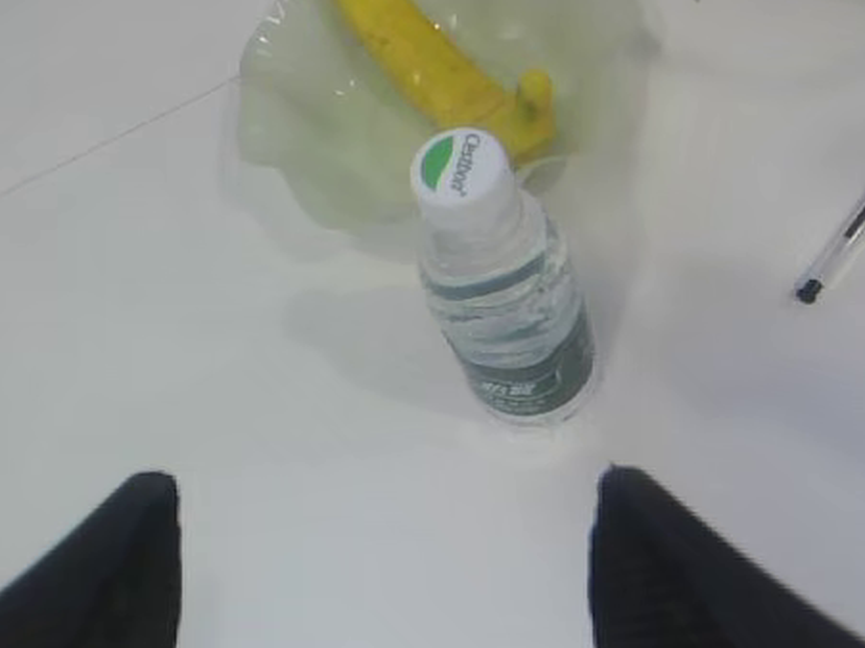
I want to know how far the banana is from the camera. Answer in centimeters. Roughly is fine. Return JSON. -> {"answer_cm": 51}
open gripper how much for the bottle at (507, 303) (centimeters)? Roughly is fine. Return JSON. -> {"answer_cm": 5}
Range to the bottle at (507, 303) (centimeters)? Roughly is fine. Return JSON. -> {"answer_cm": 34}
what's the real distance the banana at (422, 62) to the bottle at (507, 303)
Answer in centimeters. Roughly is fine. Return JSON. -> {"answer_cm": 22}
